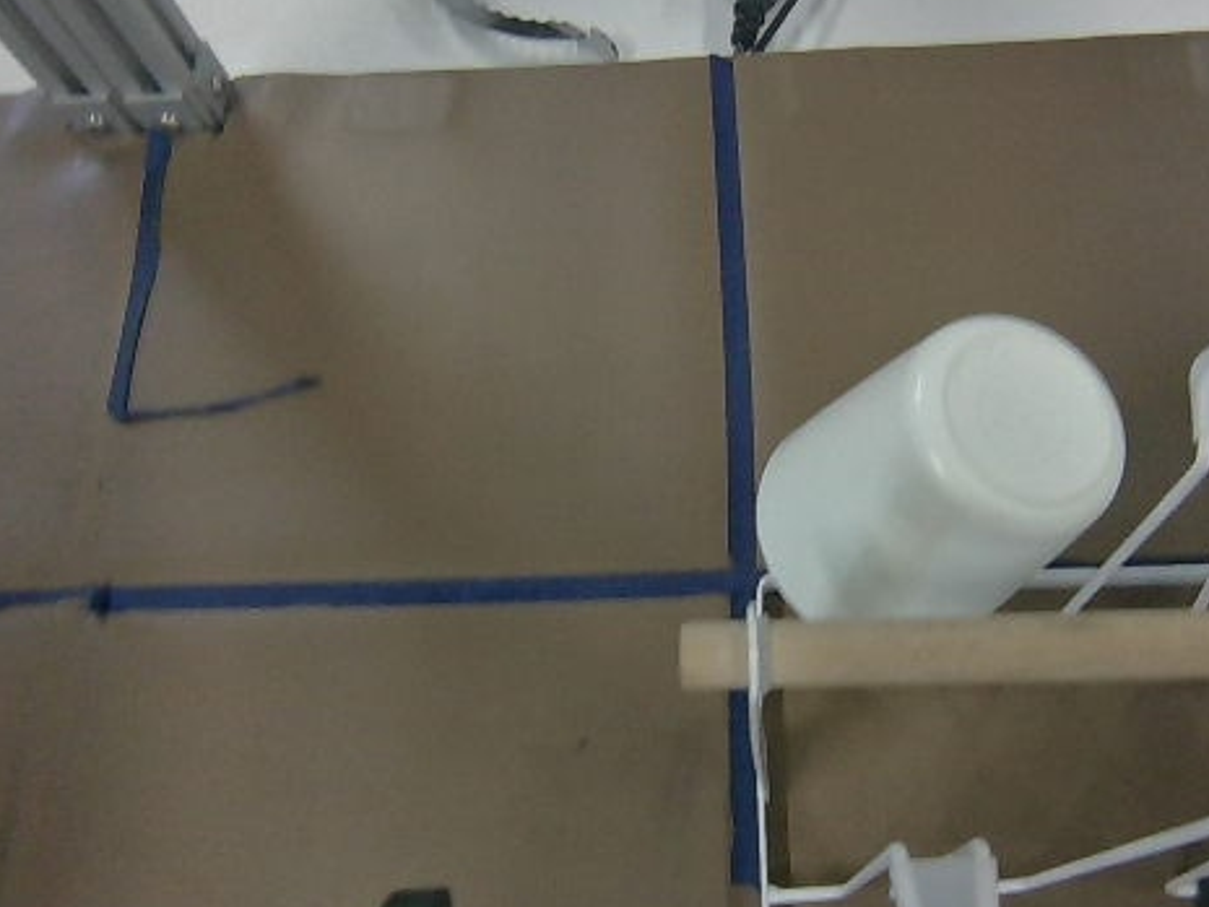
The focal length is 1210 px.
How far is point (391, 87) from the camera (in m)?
0.516
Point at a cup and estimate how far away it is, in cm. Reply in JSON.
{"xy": [926, 492], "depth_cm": 27.1}
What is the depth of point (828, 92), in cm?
50.2
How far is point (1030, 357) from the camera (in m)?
0.282
